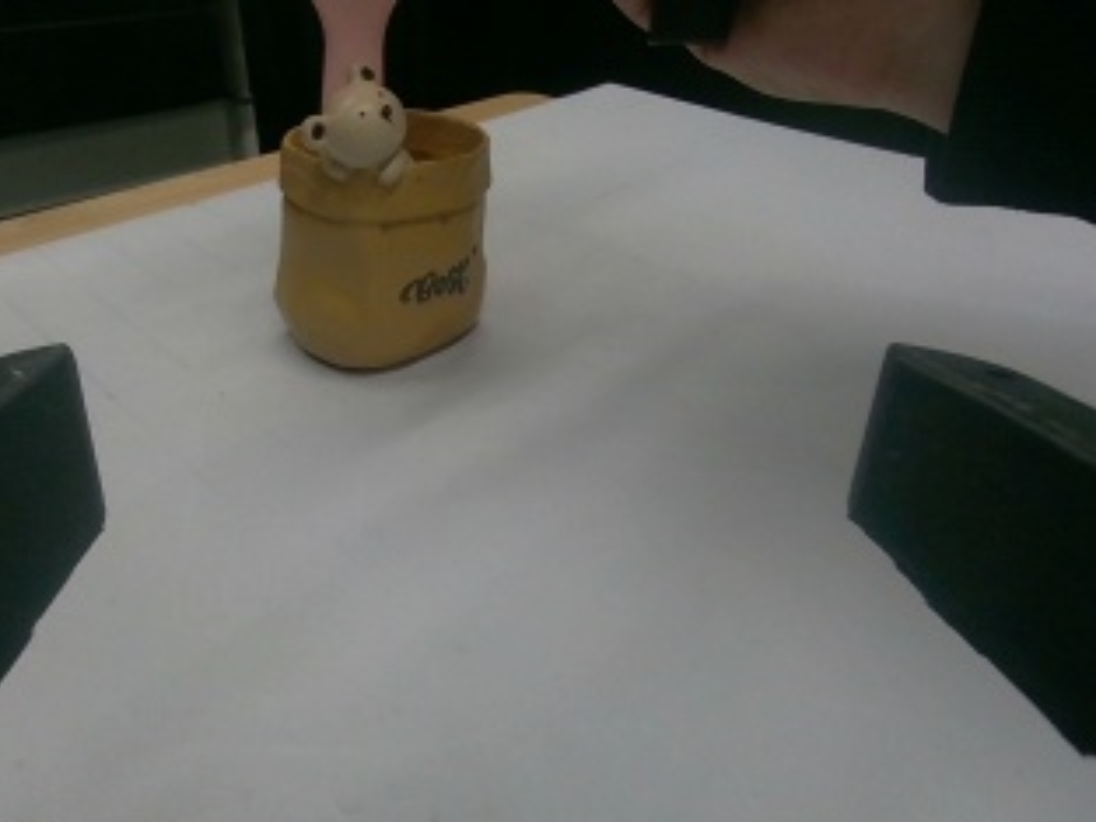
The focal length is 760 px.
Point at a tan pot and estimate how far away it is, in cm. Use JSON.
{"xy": [386, 264], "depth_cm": 26.8}
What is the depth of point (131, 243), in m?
0.390
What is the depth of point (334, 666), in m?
0.187
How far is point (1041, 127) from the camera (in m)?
0.187
